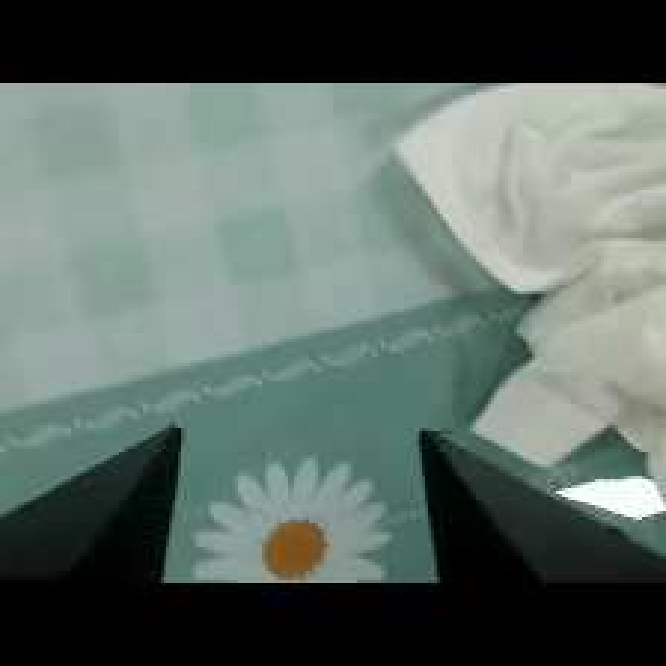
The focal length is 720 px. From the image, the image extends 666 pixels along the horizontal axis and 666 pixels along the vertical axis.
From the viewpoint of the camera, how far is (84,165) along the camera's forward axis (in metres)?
0.367

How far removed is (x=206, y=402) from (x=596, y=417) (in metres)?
0.238

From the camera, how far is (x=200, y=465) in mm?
398

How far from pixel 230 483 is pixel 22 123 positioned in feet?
0.719

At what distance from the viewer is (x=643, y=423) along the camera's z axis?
0.451 meters

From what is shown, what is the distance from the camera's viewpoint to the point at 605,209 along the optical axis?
0.429 m

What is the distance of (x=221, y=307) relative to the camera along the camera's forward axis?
38.9cm

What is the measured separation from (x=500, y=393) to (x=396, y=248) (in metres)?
0.109

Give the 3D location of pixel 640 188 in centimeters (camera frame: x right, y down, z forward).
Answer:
(19.9, -9.4, 43.1)

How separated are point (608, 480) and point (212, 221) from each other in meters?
0.302

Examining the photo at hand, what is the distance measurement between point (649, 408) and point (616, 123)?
17.4 cm

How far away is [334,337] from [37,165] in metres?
0.181

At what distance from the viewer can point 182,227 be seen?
1.246ft

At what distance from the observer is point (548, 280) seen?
428 mm

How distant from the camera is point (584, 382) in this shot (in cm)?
42.4

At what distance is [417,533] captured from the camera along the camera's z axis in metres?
0.436

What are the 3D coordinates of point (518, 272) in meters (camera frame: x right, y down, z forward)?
(0.124, -0.043, 0.423)

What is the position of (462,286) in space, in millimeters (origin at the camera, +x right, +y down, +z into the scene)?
(89, -34, 418)
